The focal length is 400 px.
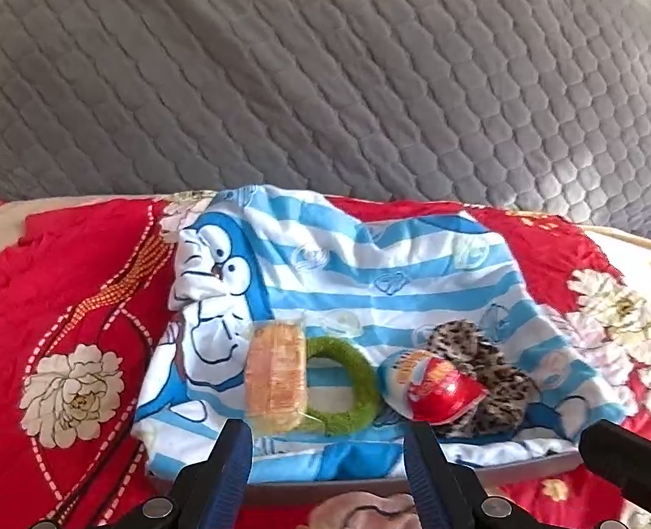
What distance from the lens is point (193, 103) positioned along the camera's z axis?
52.6cm

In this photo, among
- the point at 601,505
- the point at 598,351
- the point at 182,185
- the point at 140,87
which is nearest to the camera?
the point at 601,505

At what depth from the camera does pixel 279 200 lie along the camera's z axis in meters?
0.349

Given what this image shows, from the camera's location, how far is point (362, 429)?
255 millimetres

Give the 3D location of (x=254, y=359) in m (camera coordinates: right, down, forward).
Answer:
(-0.046, 0.061, 0.256)

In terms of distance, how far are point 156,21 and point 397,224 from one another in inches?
17.40

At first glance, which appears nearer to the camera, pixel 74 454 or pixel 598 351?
pixel 74 454

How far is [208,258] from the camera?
32.9cm

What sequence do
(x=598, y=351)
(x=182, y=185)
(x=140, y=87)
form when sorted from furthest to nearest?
(x=182, y=185) > (x=140, y=87) > (x=598, y=351)

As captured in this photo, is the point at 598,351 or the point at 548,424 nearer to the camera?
the point at 548,424

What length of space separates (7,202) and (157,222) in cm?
33.7

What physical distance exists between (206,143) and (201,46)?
0.146m

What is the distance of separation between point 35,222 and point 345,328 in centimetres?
40.0

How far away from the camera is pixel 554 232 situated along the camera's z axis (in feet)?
1.725

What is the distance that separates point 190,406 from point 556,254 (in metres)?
0.466

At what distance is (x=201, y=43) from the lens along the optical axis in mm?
488

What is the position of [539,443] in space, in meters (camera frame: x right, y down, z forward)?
(0.139, 0.111, 0.215)

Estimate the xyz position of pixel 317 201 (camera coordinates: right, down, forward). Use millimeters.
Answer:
(-7, -57, 365)

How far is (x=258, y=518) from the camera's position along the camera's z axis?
0.674ft

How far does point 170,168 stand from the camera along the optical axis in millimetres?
559

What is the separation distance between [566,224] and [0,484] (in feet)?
2.408

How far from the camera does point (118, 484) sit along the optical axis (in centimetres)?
20.3

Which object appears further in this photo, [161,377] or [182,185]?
[182,185]
